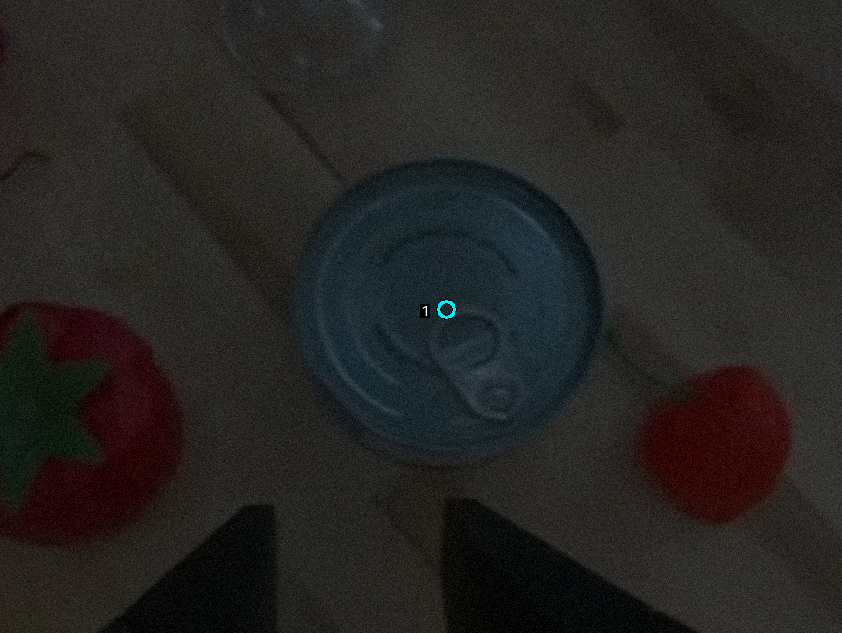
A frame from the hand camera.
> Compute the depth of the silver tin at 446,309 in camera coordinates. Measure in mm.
approx. 241 millimeters
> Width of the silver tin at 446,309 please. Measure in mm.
approx. 85 millimeters
